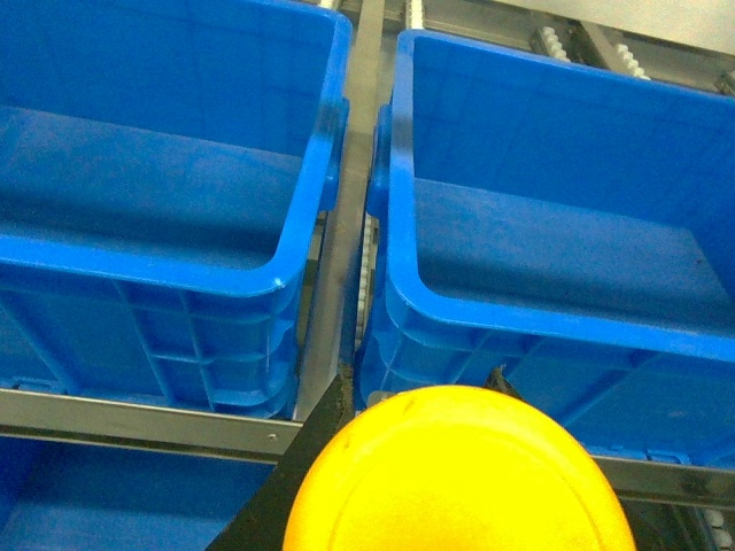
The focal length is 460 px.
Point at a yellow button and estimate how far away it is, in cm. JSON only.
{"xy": [457, 476], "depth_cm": 6.1}
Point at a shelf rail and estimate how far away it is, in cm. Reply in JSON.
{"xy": [149, 423], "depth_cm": 30.8}
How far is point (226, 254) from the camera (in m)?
0.419
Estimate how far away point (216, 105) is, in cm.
46.6
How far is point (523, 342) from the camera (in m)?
0.228
